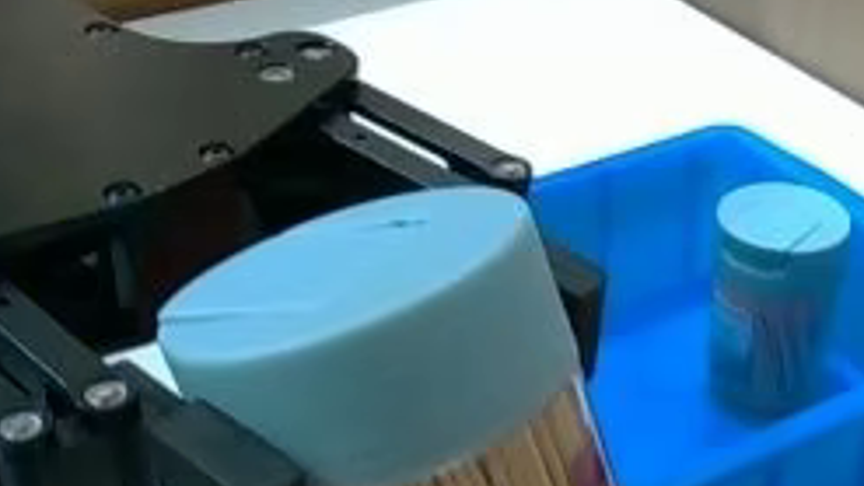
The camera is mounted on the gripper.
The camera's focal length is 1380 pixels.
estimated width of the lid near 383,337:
4.3 cm
